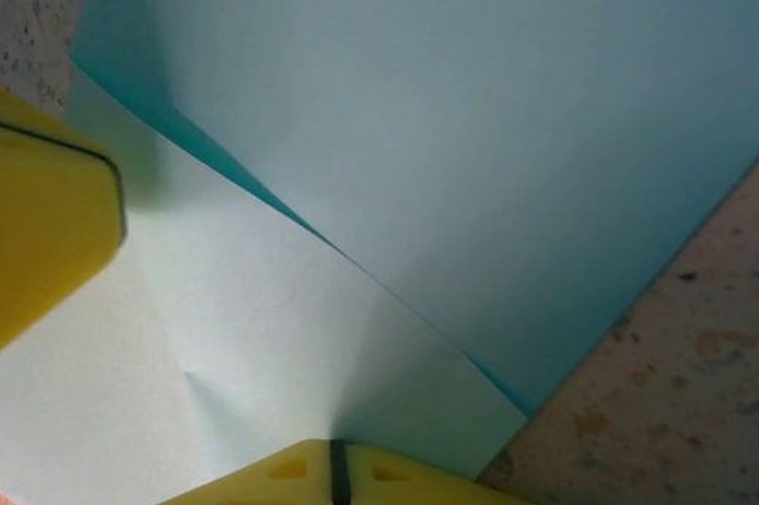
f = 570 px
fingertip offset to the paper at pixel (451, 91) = Right by 0.5 in; up by 2.4 in; back by 0.0 in
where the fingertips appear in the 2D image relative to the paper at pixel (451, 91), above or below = Below
